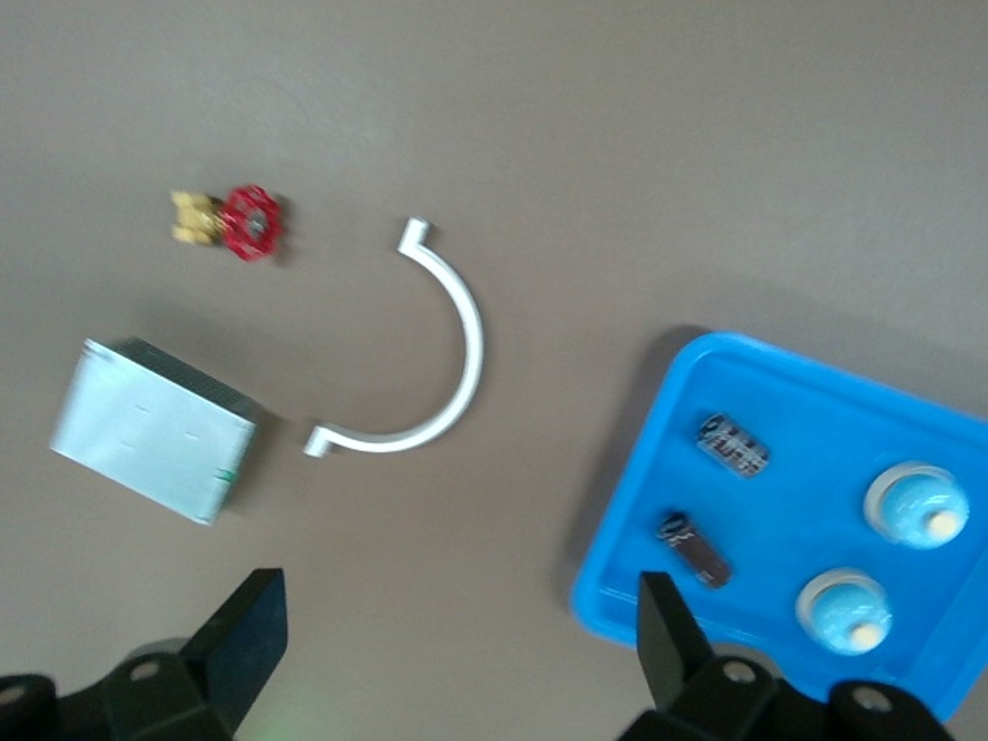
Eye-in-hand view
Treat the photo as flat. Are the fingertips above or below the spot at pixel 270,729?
In the photo, the fingertips are above the spot at pixel 270,729.
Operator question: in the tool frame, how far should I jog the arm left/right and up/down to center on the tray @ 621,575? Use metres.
You'd move 0.112 metres right and 0.133 metres down.
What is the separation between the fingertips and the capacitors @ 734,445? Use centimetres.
I'd put it at 33.0 centimetres.
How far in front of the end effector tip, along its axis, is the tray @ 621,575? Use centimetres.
Still 32.6 centimetres.
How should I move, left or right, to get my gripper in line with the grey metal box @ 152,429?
My answer: left.
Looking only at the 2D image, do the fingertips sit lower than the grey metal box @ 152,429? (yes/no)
Yes.
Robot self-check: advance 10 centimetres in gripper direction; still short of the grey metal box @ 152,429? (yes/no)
Yes.
